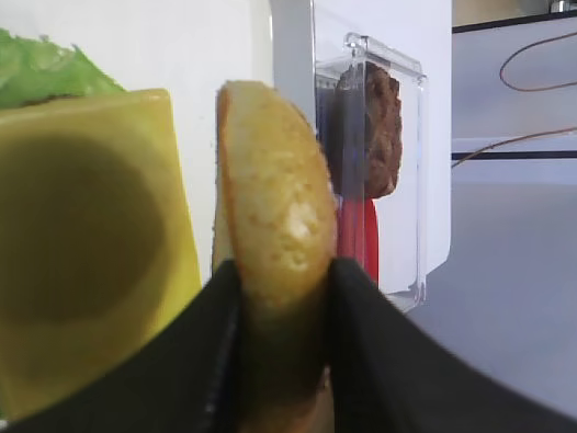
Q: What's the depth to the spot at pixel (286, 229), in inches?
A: 4.0 in.
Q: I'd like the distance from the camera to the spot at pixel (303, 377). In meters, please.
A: 0.112 m.
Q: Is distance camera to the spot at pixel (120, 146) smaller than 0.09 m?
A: No.
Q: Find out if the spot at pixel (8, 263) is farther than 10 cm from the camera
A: Yes.
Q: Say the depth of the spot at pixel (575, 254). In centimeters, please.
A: 149.0 cm.
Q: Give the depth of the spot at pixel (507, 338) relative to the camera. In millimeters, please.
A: 1639 mm.
